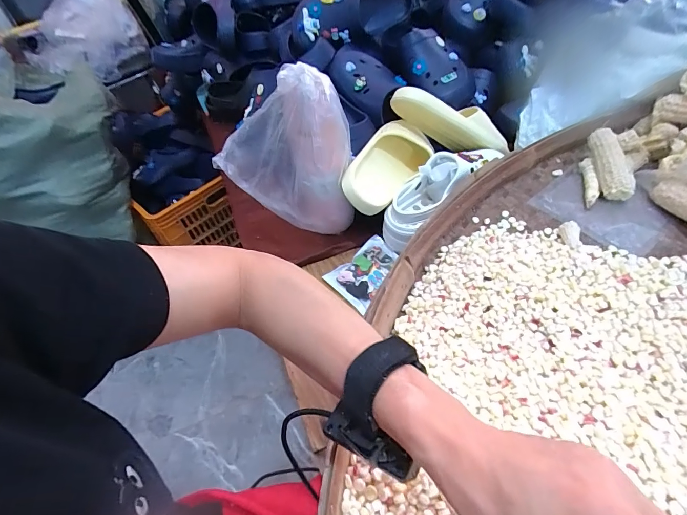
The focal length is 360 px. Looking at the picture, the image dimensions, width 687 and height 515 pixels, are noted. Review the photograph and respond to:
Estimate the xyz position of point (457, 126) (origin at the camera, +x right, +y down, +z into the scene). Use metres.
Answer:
(0.189, -0.218, 0.604)

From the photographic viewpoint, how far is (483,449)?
17.9 cm

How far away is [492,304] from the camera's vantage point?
17.25 inches

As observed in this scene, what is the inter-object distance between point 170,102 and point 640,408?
1.456m

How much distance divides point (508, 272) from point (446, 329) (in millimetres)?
111

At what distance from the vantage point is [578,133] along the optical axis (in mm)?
576

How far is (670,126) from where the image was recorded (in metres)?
0.524

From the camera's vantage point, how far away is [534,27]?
2.416ft

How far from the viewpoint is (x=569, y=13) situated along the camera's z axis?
663 mm

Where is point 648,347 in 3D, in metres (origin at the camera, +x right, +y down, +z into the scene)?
(0.323, 0.096, 0.385)

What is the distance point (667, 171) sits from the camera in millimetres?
490

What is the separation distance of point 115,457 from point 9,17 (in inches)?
99.11

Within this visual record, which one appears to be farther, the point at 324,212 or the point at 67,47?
the point at 67,47

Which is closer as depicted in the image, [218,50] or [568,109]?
[568,109]

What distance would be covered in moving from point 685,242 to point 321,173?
0.491m

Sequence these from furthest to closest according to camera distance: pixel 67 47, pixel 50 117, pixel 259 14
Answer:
pixel 67 47, pixel 259 14, pixel 50 117

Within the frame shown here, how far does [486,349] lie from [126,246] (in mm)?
364

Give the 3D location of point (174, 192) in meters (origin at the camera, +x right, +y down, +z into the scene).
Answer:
(-0.593, -0.228, 1.279)

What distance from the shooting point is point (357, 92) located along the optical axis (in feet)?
2.230

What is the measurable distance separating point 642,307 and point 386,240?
331 mm

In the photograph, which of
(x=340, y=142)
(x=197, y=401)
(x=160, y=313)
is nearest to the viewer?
(x=160, y=313)

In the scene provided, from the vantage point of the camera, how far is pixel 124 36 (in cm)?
178.0

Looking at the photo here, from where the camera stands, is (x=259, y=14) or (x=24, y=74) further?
(x=24, y=74)
